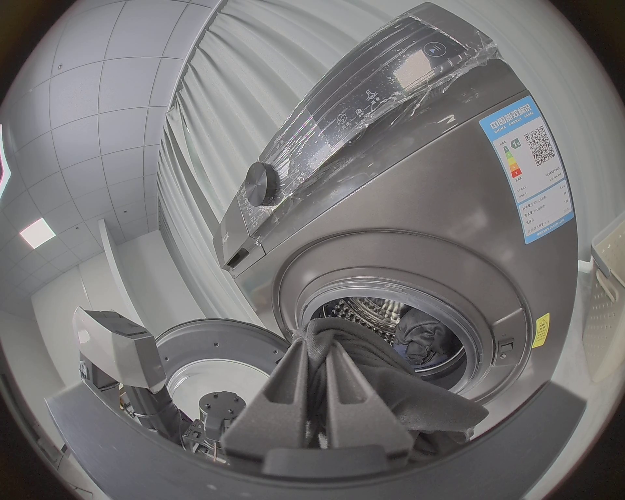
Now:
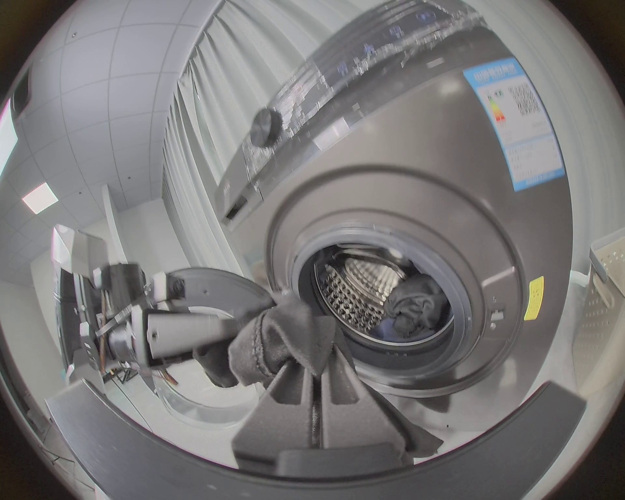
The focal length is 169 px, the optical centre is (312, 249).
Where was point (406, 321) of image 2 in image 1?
[419, 348]
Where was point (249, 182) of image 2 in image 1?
[249, 236]
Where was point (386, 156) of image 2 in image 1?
[392, 219]
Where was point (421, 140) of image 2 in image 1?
[428, 201]
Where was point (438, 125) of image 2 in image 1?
[446, 185]
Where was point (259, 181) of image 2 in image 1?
[260, 237]
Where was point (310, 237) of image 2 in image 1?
[317, 289]
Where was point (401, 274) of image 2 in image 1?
hidden
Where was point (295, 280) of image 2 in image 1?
[305, 326]
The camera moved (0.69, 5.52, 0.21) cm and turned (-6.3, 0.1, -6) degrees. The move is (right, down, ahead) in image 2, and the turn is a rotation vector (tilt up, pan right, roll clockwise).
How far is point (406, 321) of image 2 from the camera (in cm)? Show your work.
Match in image 1: (419, 348)
Lens distortion: too large to triangulate
Estimated depth ~ 35.4 cm
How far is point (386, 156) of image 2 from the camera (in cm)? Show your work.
Match in image 1: (392, 219)
Lens distortion: too large to triangulate
Estimated depth ~ 14.8 cm
